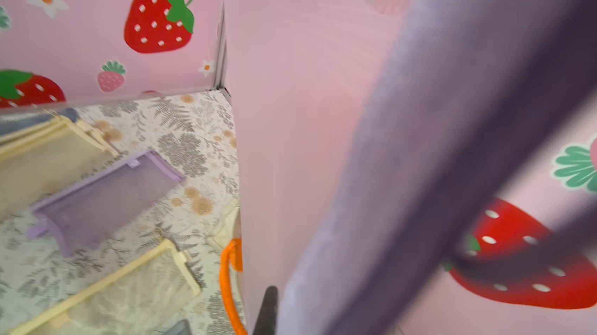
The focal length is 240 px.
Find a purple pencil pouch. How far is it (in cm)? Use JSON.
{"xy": [83, 213], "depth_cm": 44.6}
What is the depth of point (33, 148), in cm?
46.8
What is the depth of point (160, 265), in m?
0.444
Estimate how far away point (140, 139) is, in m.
0.596
